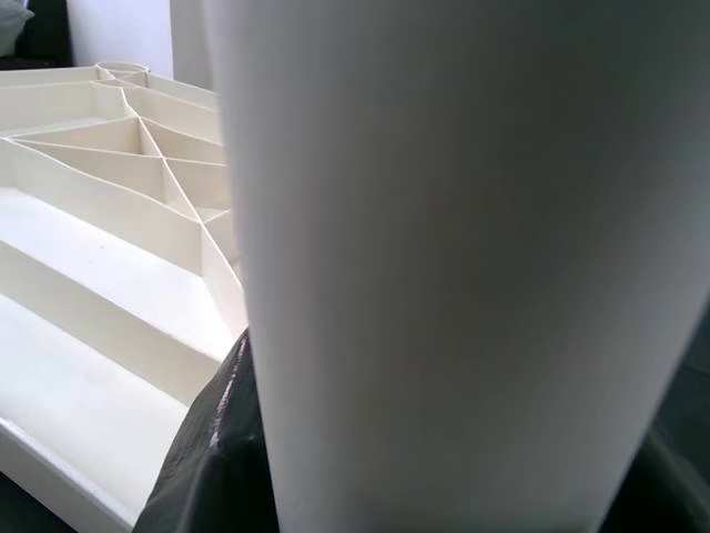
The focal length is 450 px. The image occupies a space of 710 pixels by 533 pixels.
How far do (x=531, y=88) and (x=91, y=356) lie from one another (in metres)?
0.23

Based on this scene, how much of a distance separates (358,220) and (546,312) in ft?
0.07

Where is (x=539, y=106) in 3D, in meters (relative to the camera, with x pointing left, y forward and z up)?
(-0.016, 0.039, 0.014)

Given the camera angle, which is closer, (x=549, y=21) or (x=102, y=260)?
(x=549, y=21)

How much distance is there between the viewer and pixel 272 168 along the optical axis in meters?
0.05

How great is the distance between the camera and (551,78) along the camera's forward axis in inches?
1.50

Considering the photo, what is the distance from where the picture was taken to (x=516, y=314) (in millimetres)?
48

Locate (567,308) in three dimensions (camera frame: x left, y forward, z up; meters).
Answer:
(-0.022, 0.048, -0.005)

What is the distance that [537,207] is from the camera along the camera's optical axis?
43 mm

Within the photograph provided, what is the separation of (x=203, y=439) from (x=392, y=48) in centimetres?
5.3

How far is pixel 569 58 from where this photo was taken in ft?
0.12

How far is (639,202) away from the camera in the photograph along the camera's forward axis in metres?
0.04

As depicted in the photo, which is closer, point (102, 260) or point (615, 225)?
point (615, 225)

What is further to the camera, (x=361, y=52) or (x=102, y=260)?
(x=102, y=260)

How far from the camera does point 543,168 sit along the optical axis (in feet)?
0.14

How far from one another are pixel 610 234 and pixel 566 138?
0.01 meters

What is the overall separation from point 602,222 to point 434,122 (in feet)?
0.06

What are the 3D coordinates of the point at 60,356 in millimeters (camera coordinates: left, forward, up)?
(137, 202, -43)

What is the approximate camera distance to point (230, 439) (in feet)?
0.19

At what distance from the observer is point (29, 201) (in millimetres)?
297
